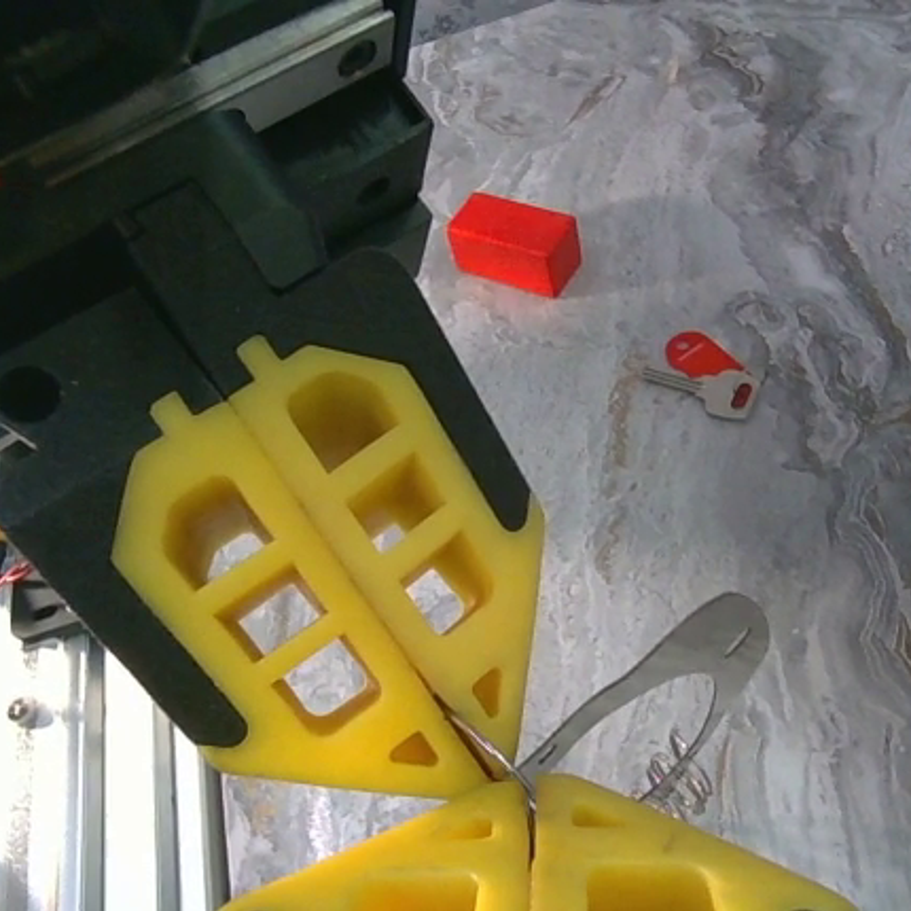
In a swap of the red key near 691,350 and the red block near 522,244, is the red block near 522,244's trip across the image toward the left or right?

right

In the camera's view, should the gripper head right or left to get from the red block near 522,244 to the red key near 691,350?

right

